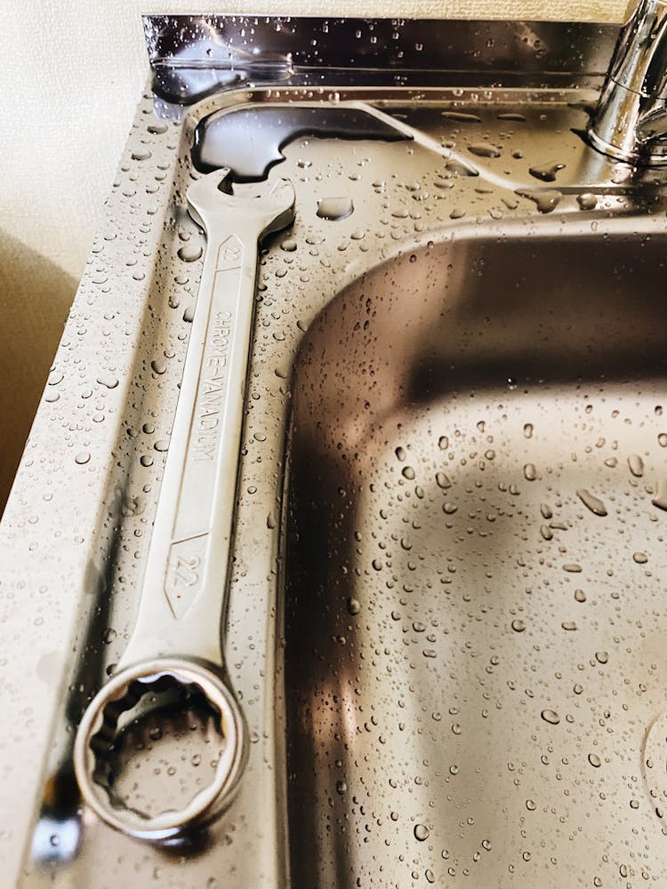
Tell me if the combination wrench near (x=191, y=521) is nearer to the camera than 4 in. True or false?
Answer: false
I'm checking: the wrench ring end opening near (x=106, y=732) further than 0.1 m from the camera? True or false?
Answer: true
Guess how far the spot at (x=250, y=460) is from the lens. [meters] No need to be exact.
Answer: approximately 0.24 m
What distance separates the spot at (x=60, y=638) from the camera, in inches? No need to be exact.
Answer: approximately 8 in
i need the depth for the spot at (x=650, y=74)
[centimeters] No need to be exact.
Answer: approximately 30 cm
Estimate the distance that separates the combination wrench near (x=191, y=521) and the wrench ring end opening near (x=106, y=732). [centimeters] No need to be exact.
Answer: approximately 6 cm
